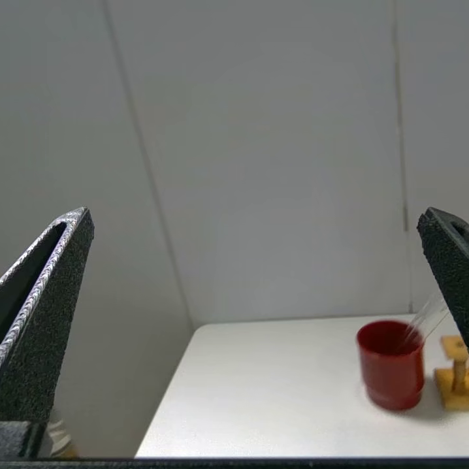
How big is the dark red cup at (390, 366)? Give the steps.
True span ≈ 11.1 cm
Edges: (389, 320), (391, 409)
Apparent span = √((391 − 389)² + (409 − 320)²) = 89 px
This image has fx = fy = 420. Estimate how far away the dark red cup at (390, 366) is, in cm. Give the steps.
Distance from the camera = focal length × true span / apparent span = 420 × 11.1 / 89 = 52.4 cm
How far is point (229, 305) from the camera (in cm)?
80.7
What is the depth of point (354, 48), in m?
0.590
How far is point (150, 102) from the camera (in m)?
0.688
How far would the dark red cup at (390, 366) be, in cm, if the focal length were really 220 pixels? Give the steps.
Distance from the camera = focal length × true span / apparent span = 220 × 11.1 / 89 = 27.4 cm
